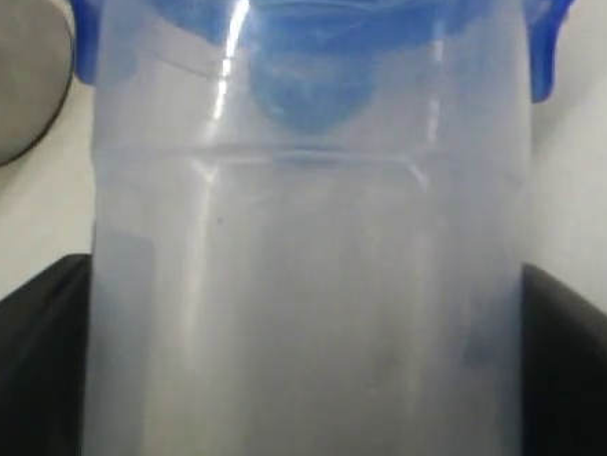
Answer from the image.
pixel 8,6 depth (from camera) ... 7.1 inches
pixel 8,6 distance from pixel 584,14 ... 5.8 inches
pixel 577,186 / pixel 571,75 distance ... 1.0 inches
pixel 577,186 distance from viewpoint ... 5.5 inches
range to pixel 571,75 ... 5.7 inches
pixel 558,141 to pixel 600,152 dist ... 0.3 inches
